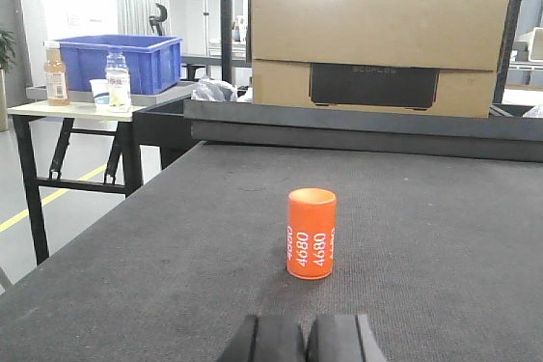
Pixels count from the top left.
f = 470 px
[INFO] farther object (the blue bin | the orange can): The blue bin
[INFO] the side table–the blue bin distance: 0.3 m
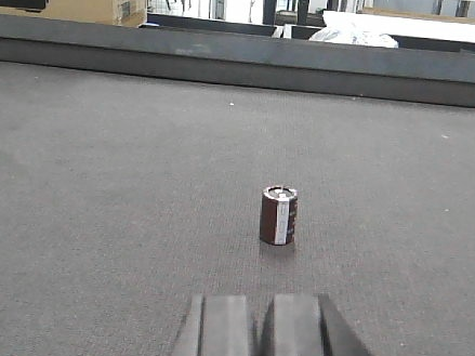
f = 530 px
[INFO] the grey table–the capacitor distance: 0.2 m
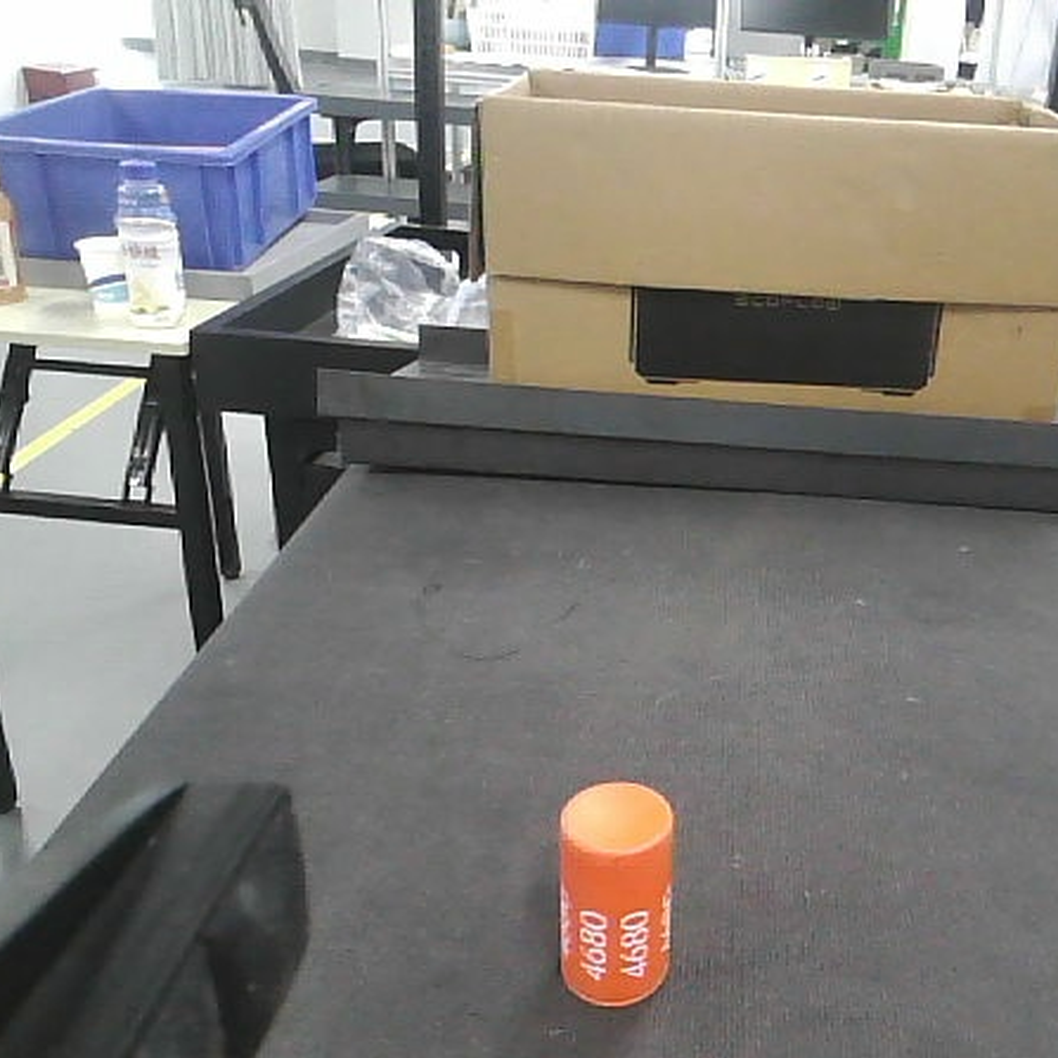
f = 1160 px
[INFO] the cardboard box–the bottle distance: 0.8 m
